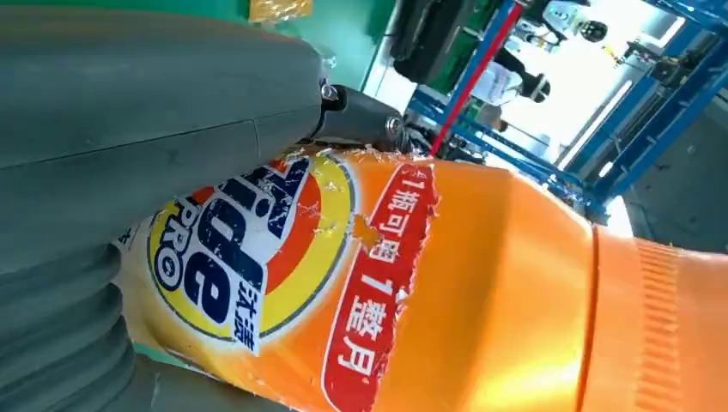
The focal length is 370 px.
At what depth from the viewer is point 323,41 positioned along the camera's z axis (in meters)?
0.560

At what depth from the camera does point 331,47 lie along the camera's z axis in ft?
1.938
